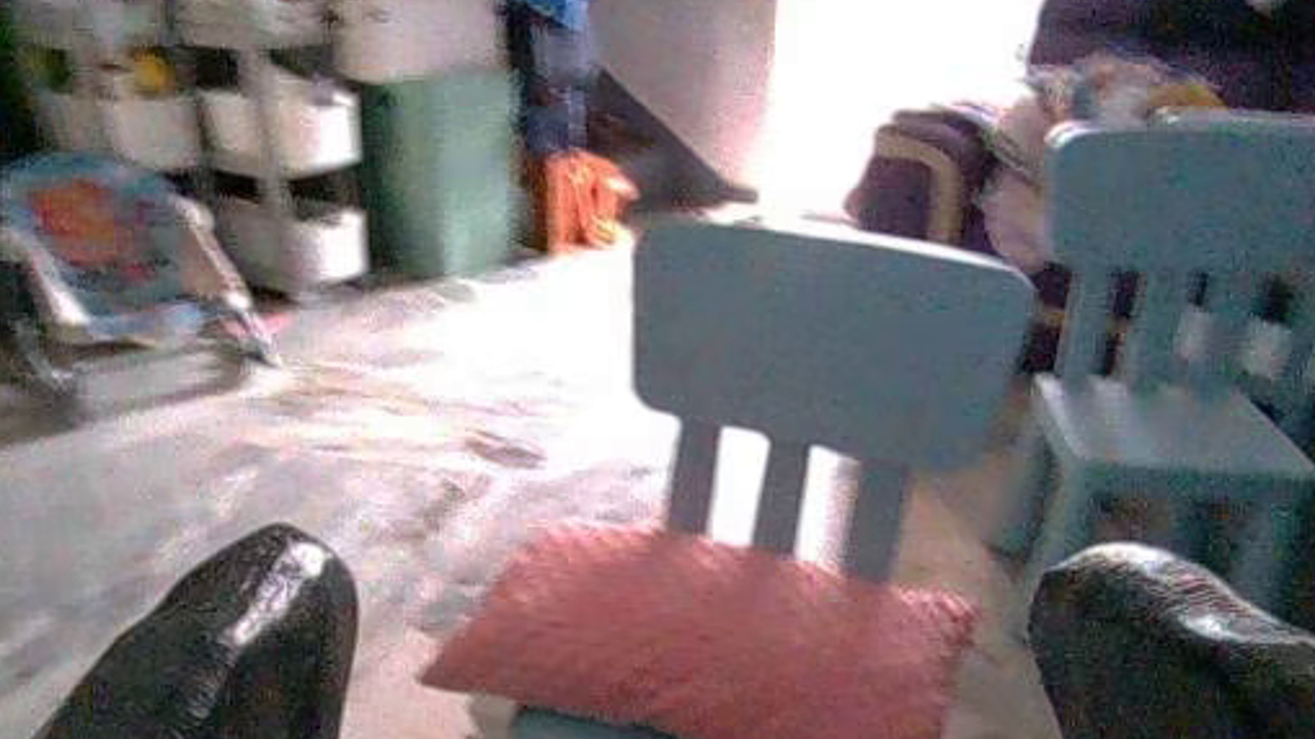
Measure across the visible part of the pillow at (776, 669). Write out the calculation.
Physical size ≈ 40.7 cm
Edge pixels: (503, 575), (940, 726)
Size in pixels = sqrt((940 - 503)^2 + (726 - 575)^2) = 462 px
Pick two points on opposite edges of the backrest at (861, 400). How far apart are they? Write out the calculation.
Physical size ≈ 34.2 cm
Edge pixels: (637, 342), (985, 433)
Size in pixels = sqrt((985 - 637)^2 + (433 - 342)^2) = 360 px
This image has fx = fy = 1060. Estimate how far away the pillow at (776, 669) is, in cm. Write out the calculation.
Distance = focal length * physical size / size in pixels = 1060 * 40.7 / 462 = 93.4 cm
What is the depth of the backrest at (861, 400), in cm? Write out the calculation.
Distance = focal length * physical size / size in pixels = 1060 * 34.2 / 360 = 100.7 cm
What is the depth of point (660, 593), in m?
0.948
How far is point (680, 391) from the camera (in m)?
1.059
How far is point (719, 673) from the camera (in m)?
0.873
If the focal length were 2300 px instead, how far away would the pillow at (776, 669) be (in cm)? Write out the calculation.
Distance = focal length * physical size / size in pixels = 2300 * 40.7 / 462 = 202.6 cm
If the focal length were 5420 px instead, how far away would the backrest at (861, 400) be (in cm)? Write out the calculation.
Distance = focal length * physical size / size in pixels = 5420 * 34.2 / 360 = 514.9 cm
